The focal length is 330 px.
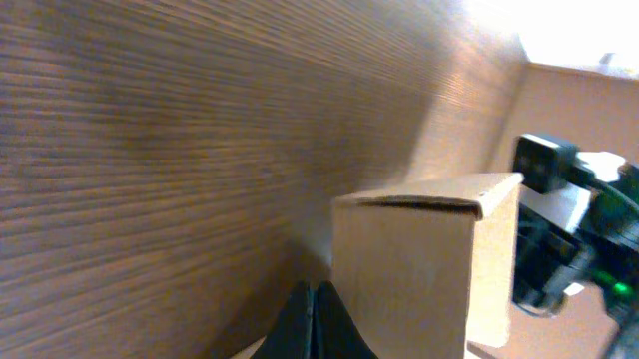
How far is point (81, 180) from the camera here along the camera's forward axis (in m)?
0.10

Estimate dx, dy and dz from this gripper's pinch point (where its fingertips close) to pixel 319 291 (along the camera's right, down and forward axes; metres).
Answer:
(0.001, -0.005, -0.013)

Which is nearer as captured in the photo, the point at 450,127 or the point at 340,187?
the point at 340,187

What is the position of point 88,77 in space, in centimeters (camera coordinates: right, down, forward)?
(-6.5, -2.9, 8.9)

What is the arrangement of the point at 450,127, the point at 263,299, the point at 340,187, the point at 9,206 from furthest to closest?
the point at 450,127, the point at 340,187, the point at 263,299, the point at 9,206

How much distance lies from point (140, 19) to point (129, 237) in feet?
0.24

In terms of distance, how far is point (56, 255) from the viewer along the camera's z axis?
0.10m

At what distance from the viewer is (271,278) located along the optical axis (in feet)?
0.65

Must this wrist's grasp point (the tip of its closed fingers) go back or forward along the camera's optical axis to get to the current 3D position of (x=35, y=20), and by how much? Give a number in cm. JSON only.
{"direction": "back", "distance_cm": 1.8}

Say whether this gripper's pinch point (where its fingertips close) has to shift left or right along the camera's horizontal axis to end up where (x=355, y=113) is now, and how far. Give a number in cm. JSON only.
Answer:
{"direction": "right", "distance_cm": 2.4}

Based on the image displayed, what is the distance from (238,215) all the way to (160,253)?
0.127 ft

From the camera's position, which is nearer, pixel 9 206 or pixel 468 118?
pixel 9 206

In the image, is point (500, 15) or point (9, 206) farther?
point (500, 15)

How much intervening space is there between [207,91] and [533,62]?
927mm

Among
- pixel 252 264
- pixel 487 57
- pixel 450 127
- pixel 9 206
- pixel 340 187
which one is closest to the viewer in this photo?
pixel 9 206

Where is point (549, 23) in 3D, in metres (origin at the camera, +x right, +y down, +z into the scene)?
(0.372, -0.256, 0.522)

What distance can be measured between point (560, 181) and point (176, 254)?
0.924 feet

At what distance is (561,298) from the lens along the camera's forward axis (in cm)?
26.7

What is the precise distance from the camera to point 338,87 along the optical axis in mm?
186

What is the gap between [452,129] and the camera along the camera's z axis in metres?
0.42

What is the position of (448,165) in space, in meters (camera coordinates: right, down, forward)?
(0.186, -0.022, 0.470)

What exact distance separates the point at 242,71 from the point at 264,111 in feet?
0.07

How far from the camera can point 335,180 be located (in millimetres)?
220

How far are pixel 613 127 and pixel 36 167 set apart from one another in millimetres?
1017

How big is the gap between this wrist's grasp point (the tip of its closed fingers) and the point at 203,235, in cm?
7.0

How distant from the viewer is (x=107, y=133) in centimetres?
9.8

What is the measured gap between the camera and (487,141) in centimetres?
68.1
